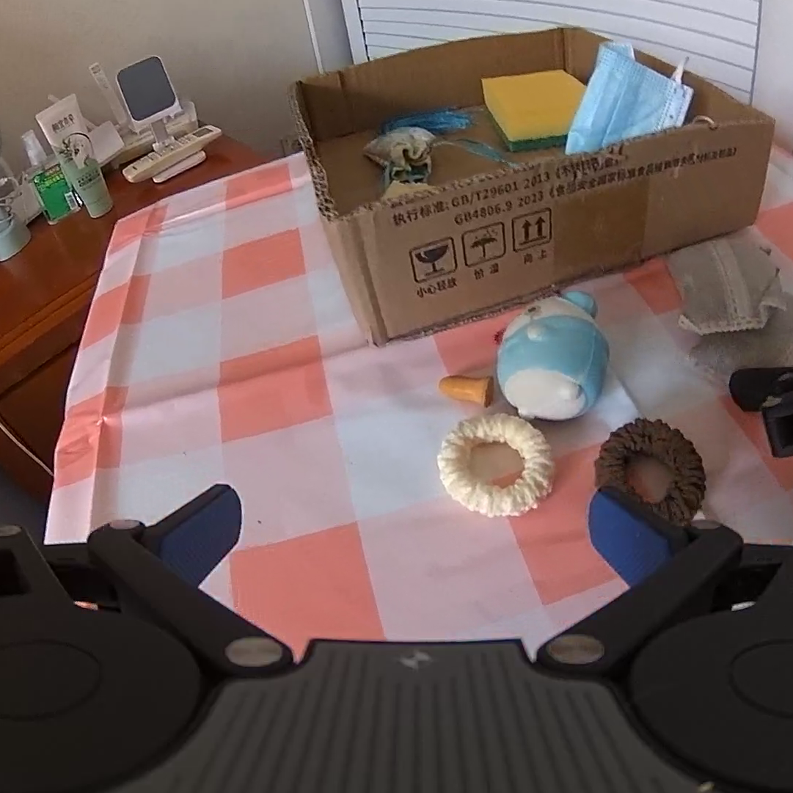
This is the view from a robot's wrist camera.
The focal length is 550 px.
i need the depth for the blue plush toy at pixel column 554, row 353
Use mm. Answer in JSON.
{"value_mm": 194}
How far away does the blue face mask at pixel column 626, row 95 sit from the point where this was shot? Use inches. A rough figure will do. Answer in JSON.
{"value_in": 10}
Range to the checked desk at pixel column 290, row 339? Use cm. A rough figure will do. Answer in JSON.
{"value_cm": 28}
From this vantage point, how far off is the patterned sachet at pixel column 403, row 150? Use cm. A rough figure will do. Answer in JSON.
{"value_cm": 32}
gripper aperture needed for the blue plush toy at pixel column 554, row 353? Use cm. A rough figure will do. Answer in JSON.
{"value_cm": 5}
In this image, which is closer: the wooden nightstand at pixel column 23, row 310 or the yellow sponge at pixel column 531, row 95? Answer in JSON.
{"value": "yellow sponge"}
